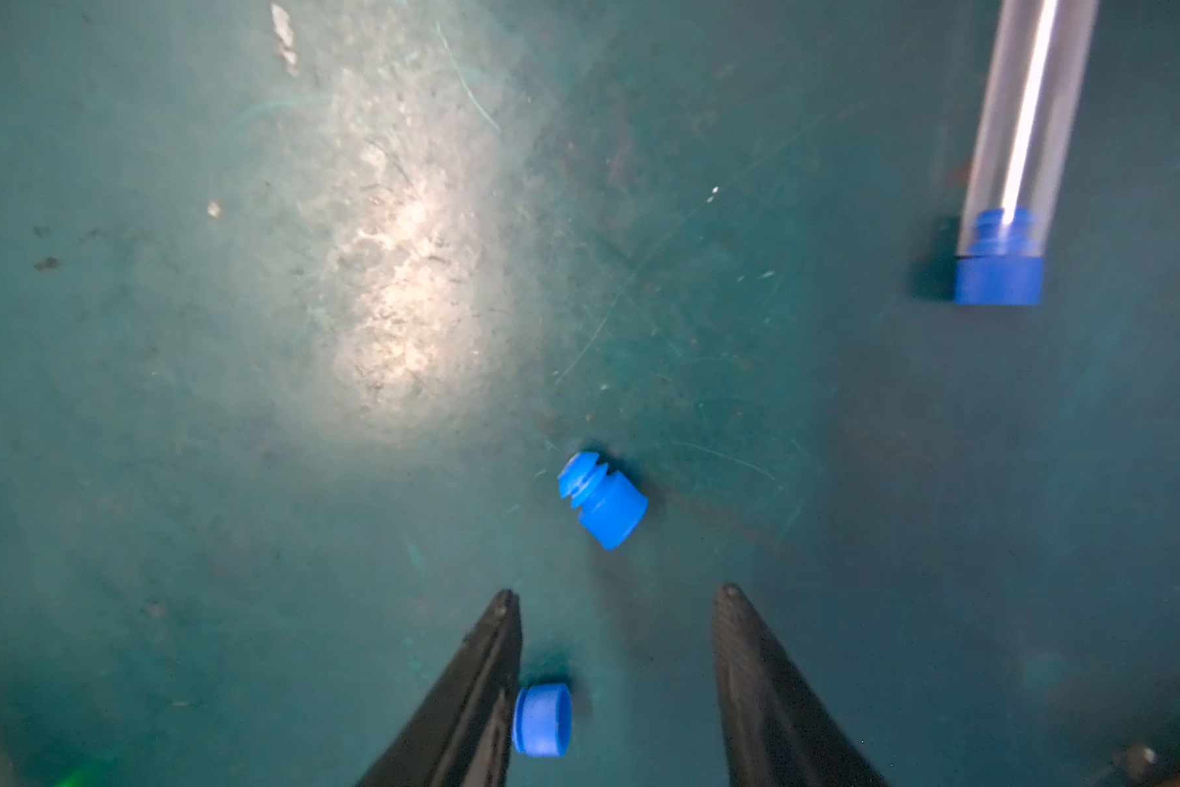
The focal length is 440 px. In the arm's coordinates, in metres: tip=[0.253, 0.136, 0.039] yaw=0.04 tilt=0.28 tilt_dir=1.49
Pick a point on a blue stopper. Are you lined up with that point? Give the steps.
Blue stopper: pixel (609, 500)
Where the gripper would land: (606, 552)
Gap right in the picture ≈ 0.001 m
Gap up in the picture ≈ 0.014 m
Picture right, in the arm's axes = (cos(yaw), sin(yaw)) = (cos(0.04), sin(0.04)) = (0.999, 0.040)
Picture up, in the arm's axes = (-sin(yaw), cos(yaw)) = (-0.040, 0.999)
Move = gap right · picture right + gap up · picture up = 0.001 · (0.999, 0.040) + 0.014 · (-0.040, 0.999) = (0.000, 0.014) m
New position = tip + move = (0.253, 0.136) + (0.000, 0.014) = (0.253, 0.150) m
Distance to move = √(0.000² + 0.014²) = 0.014 m
Lined up (within 0.02 m)? 0.014 < 0.02, so yes
